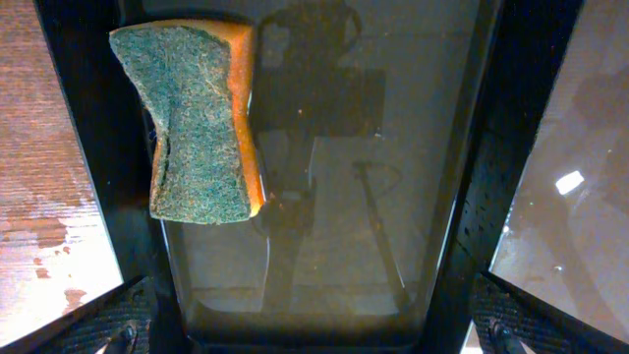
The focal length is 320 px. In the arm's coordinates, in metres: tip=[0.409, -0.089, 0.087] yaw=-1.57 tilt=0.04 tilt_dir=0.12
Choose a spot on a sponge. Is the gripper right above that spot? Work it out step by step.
Sponge: pixel (184, 57)
Spot straight below the gripper: (316, 170)
Offset right in the image ≈ -0.048 m
Offset up in the image ≈ 0.062 m
Image right, in the arm's axes = (cos(yaw), sin(yaw)) = (cos(-1.57), sin(-1.57)) = (0.001, -1.000)
Image up, in the arm's axes = (-sin(yaw), cos(yaw)) = (1.000, 0.001)
Move = offset right × image right + offset up × image up = -0.048 × (0.001, -1.000) + 0.062 × (1.000, 0.001) = (0.062, 0.048) m
Target = tip + move = (0.409, -0.089) + (0.062, 0.048) = (0.471, -0.041) m
Distance to move = √(0.062² + 0.048²) = 0.078 m
Lined up (within 0.02 m)? 0.078 ≥ 0.02, so no
